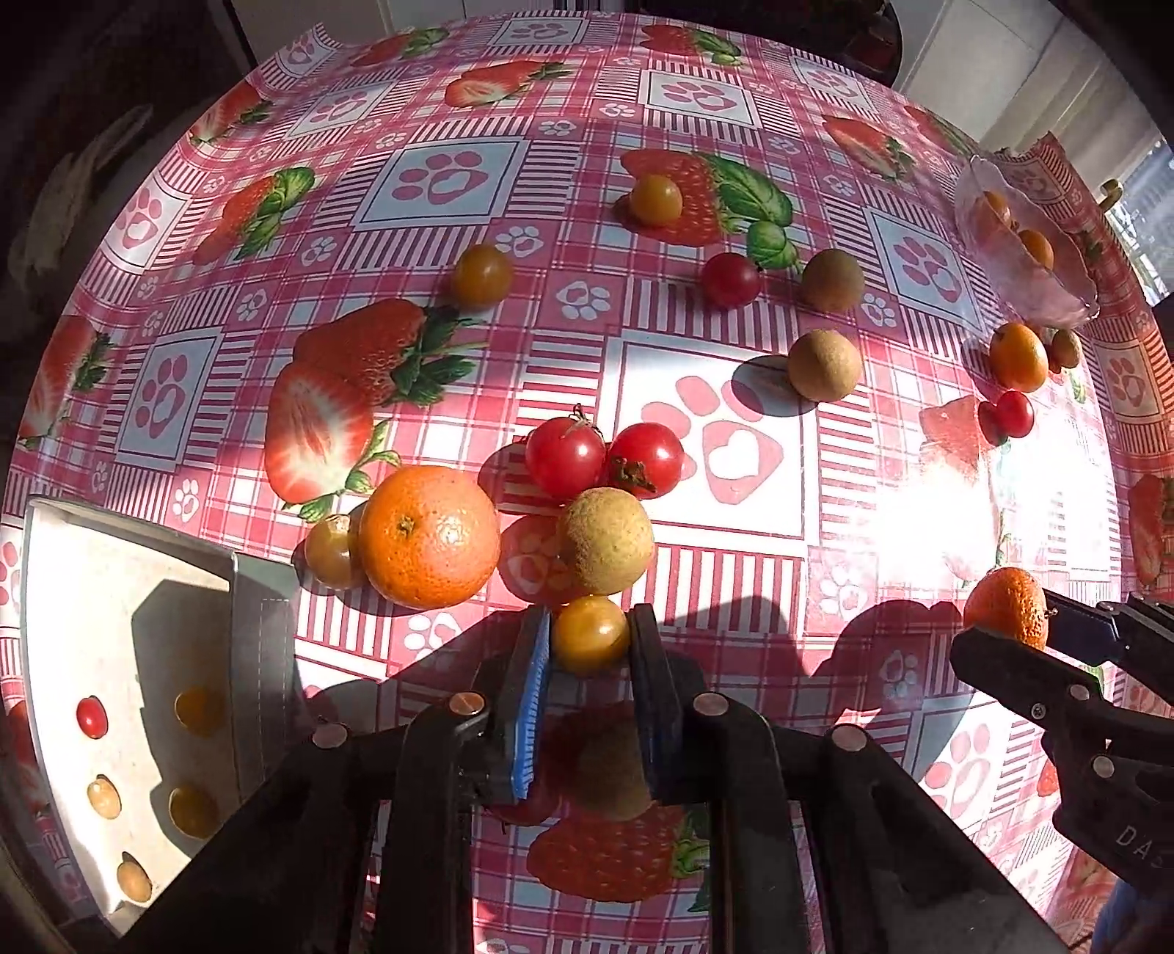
[request] A point one quarter of the way from the small yellow tomato at (658, 203) toward the tangerine at (430, 541) lies on which side of the small yellow tomato at (658, 203), left or right?
[reply] left
[request] To bring the tangerine at (430, 541) horizontally closer to the red tomato at (646, 455), is moving it rightward in the image the wrong way?
[reply] no
[request] Dragging both straight at the camera, does the tangerine at (430, 541) reach it before the small yellow tomato at (658, 203)?
[reply] yes
[request] At a constant speed, which of the small yellow tomato at (658, 203) or the tangerine at (430, 541) would the camera reach sooner if heading straight for it?
[reply] the tangerine
